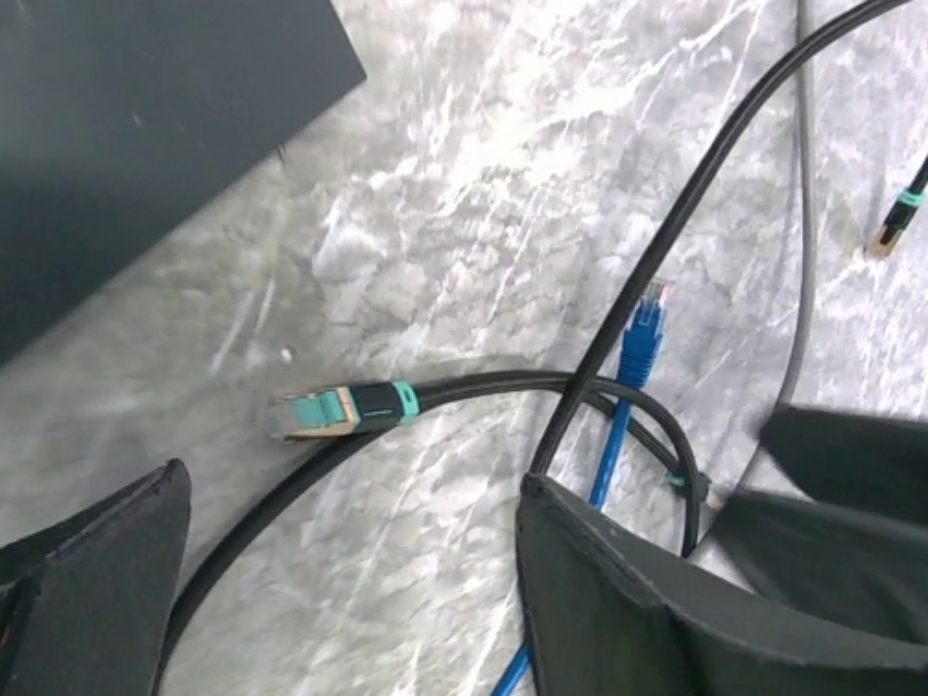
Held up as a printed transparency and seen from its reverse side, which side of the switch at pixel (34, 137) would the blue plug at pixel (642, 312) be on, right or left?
Left.
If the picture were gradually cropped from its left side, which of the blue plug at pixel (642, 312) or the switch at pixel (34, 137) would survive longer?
The blue plug.
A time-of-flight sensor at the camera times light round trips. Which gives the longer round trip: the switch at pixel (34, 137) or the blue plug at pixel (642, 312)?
The blue plug.
